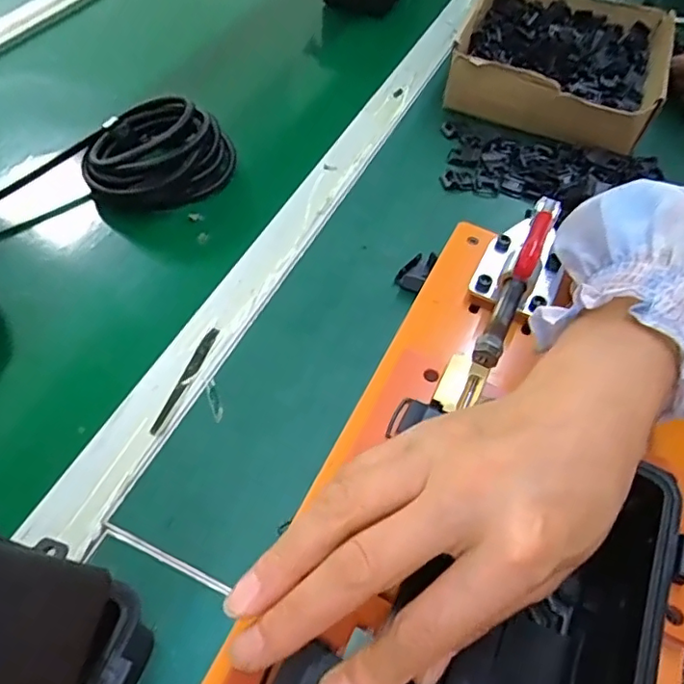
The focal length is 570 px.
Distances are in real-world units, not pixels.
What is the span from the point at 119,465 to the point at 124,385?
10.5 cm

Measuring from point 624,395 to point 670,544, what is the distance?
2.66 inches

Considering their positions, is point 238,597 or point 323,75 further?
point 323,75

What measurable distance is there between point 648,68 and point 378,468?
2.078 ft

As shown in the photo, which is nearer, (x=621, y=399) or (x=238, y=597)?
(x=238, y=597)

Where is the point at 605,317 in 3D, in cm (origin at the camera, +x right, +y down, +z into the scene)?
(12.5, -1.2, 26.8)

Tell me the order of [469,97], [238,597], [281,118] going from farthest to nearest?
[281,118] → [469,97] → [238,597]

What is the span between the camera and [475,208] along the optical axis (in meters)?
0.54

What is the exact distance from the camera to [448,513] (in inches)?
7.65

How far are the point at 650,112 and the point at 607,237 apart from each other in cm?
30.7

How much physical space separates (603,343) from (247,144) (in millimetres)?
800

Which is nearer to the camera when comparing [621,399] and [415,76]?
[621,399]

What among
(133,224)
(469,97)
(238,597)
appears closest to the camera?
(238,597)

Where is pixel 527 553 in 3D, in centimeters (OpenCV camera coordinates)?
(6.0, 6.8, 18.4)

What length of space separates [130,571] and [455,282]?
26.0cm

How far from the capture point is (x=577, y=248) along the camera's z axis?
33.3 centimetres

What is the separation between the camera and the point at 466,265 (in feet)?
1.25

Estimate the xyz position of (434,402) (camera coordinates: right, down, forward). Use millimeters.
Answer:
(45, 29, 279)

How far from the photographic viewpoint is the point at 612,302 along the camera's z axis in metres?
0.27

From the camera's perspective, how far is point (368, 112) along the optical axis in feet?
1.96

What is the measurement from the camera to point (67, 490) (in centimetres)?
35.9

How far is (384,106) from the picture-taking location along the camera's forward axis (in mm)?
612

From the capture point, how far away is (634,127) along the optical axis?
55.1cm
